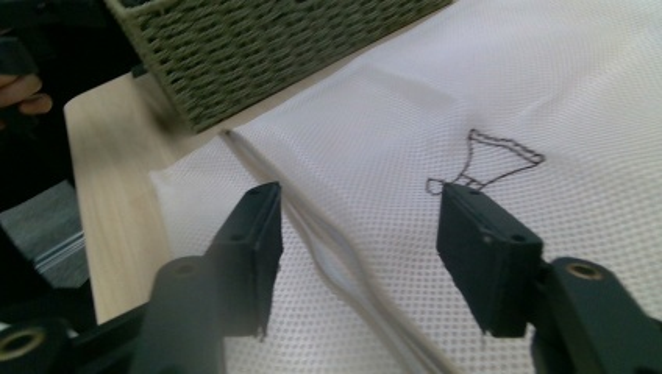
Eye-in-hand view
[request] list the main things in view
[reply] green woven basket, white cloth, wood table, black gripper jaws, part of a hand
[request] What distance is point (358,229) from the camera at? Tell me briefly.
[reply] The camera sees point (358,229) at a depth of 8.1 inches.
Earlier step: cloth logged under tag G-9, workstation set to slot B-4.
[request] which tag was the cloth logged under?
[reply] The cloth was logged under tag G-9.
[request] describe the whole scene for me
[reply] A white textured cloth is spread over a light wood table, with a long raised fold running across it and a thin dark outline shape on its surface. A green woven basket sits at the top edge, and two black gripper jaws are open over the cloth. Part of a person's hand shows at the left edge.
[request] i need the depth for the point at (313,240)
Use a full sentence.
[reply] The point at (313,240) appears at a camera distance of 8.5 inches.
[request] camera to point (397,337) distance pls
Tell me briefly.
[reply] The distance from the camera to point (397,337) is 6.5 inches.
